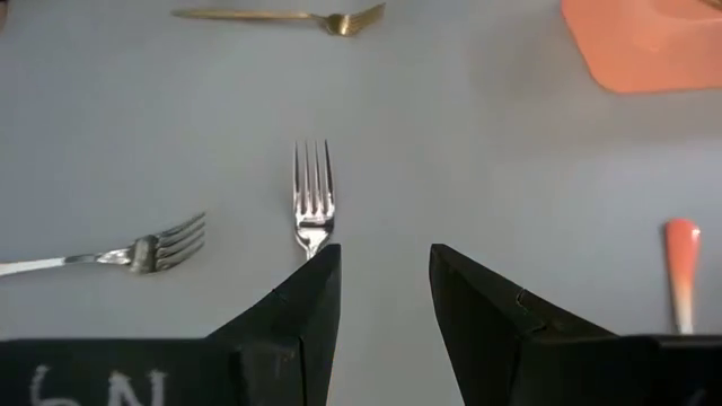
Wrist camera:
Would tapping the orange bin at (648, 40) from the left move it closer to the middle of the image? Answer in JSON.
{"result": "no"}
Between saying the orange bin at (648, 40) is on the photo's right and saying it is on the photo's left, which is accurate, the second or the first? Answer in JSON.
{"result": "the first"}
